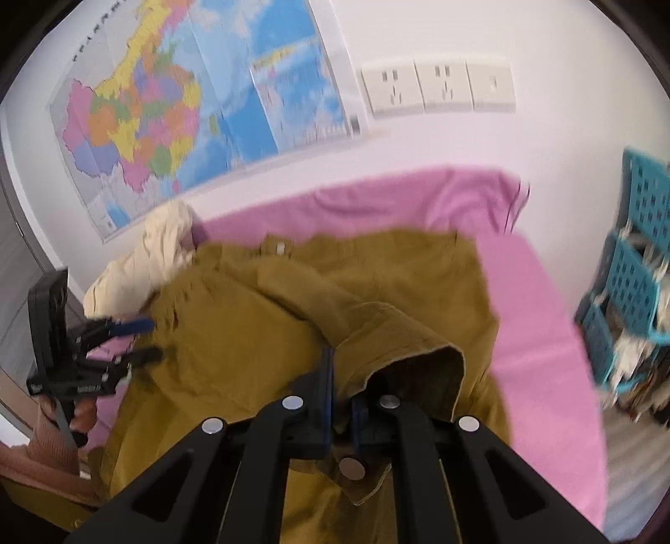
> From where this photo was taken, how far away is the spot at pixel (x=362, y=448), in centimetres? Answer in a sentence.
Seen from the camera, the spot at pixel (x=362, y=448) lies at a depth of 6.5 centimetres.
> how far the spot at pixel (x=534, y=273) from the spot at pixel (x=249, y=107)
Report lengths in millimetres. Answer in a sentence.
From the spot at pixel (x=534, y=273) to the spot at pixel (x=249, y=107) it is 518 millimetres.
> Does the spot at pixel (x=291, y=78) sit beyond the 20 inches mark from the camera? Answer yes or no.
no
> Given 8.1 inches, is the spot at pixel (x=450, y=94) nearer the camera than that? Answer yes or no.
no
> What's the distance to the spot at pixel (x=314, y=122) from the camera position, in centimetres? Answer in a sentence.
From the viewpoint of this photo, the spot at pixel (x=314, y=122) is 36.8 centimetres away.
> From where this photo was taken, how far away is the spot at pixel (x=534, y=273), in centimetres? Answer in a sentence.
From the viewpoint of this photo, the spot at pixel (x=534, y=273) is 26.4 centimetres away.
